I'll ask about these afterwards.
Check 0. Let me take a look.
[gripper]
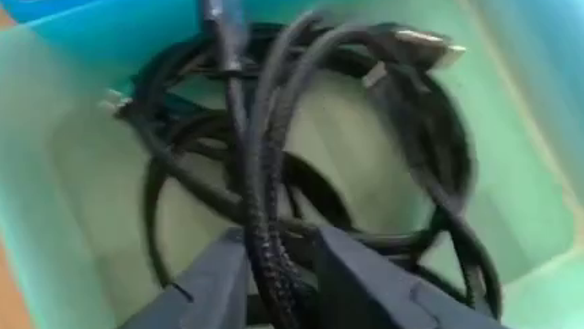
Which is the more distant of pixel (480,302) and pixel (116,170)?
pixel (116,170)
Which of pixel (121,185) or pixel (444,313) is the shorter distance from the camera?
pixel (444,313)
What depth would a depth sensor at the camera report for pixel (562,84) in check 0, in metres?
0.233 m
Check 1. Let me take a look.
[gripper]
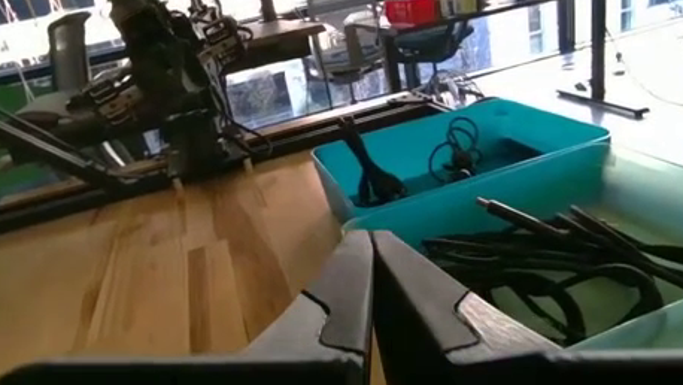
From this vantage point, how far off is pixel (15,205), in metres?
0.729 m
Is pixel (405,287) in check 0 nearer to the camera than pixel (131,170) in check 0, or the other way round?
pixel (405,287) in check 0
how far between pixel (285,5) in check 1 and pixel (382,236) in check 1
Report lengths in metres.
3.638 m
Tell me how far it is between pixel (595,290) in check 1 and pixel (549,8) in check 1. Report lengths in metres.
4.442 m
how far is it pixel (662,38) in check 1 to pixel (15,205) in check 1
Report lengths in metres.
5.217 m
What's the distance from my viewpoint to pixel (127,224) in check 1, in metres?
0.626 m
